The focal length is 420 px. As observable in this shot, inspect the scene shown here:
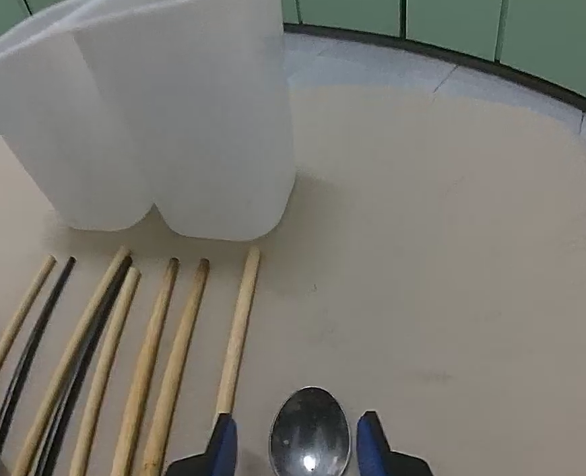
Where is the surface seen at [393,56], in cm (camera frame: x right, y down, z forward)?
(37.2, -70.8, 144.2)

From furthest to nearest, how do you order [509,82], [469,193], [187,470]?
[509,82] > [469,193] > [187,470]

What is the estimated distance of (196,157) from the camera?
0.525 feet

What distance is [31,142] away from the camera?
6.52 inches

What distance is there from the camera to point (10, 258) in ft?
0.74

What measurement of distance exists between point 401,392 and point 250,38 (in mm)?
136

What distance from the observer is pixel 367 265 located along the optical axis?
7.15 inches

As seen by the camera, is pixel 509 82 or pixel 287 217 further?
pixel 509 82

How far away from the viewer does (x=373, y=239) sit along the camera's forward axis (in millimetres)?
192

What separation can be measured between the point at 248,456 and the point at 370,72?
4.669 ft

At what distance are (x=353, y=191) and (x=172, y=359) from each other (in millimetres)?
123

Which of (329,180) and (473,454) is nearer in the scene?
(473,454)

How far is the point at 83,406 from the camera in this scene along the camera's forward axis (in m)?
0.15

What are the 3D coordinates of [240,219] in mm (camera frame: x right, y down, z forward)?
(-24, -9, 189)

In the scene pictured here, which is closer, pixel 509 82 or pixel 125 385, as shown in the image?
pixel 125 385

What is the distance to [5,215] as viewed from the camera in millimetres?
260

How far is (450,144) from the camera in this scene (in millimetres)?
235

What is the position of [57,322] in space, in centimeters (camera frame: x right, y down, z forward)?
(-12.1, 3.8, 18.5)

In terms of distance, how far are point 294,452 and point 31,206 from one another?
252 mm

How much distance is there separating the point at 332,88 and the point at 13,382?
27.8 centimetres

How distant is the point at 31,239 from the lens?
233 millimetres

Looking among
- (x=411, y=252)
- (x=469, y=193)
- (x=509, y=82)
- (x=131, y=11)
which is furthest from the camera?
(x=509, y=82)

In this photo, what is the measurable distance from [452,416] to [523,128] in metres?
0.21
